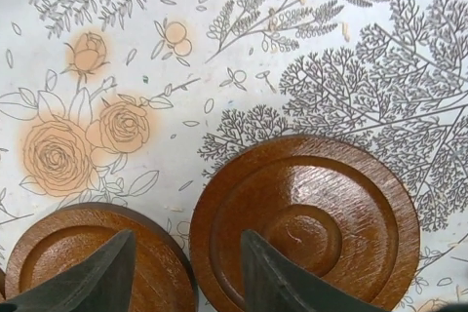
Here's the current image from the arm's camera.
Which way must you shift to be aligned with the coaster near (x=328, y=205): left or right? right
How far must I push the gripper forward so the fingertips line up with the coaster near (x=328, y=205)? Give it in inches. about 1.2 in
